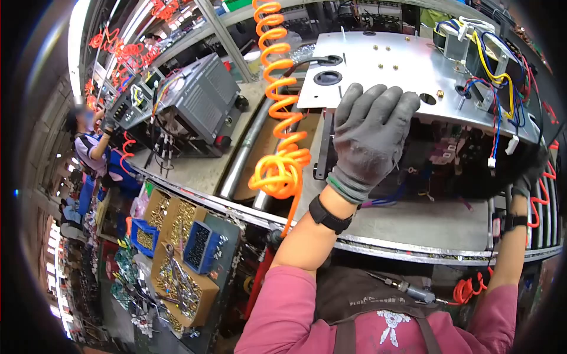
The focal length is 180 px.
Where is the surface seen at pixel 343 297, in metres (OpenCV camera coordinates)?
(0.130, 0.318, 0.389)

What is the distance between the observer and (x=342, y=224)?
0.837ft

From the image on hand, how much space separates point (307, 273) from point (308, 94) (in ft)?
0.883

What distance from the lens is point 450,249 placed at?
299 millimetres

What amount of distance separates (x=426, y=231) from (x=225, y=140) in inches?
26.57

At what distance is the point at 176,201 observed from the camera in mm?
547

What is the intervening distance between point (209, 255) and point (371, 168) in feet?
1.519

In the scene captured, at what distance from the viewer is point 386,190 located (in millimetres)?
415

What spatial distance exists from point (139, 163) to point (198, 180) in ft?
2.639

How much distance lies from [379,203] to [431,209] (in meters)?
0.146

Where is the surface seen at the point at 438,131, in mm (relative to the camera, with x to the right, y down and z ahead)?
(256, -81, 239)

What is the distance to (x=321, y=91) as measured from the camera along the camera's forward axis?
0.220m

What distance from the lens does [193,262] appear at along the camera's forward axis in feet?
1.412

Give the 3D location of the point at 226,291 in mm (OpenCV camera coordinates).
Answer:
(-191, 327, 416)

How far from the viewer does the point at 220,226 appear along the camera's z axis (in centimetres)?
48.9

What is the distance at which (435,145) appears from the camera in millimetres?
261

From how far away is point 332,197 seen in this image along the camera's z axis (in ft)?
0.814

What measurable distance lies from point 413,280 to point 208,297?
0.585 meters
